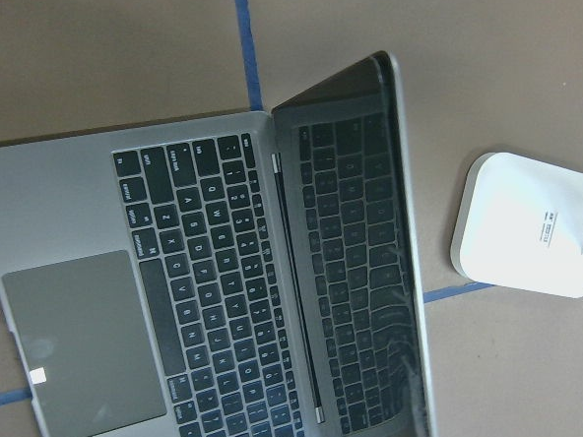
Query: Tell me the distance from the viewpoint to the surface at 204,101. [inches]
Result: 13.6 in
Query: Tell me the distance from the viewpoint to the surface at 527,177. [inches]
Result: 16.4 in
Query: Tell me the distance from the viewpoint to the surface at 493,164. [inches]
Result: 16.0 in
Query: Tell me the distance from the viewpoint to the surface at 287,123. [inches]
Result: 12.5 in
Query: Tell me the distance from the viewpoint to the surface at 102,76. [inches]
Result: 12.8 in
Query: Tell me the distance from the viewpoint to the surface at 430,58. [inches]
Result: 15.4 in
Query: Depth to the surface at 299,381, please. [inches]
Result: 15.3 in
